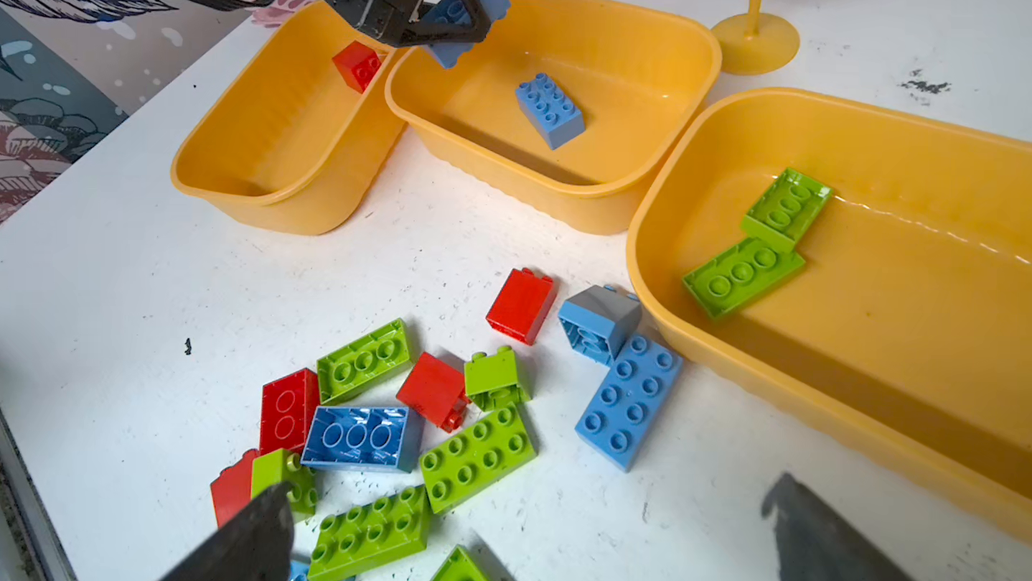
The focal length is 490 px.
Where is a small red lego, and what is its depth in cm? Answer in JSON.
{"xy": [434, 386], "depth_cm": 30.0}
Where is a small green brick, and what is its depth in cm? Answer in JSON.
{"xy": [377, 533], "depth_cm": 26.0}
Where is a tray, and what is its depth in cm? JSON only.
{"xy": [990, 332], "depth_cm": 25.3}
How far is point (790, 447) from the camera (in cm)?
25.0
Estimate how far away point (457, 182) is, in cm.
40.8
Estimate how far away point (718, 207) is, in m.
0.328
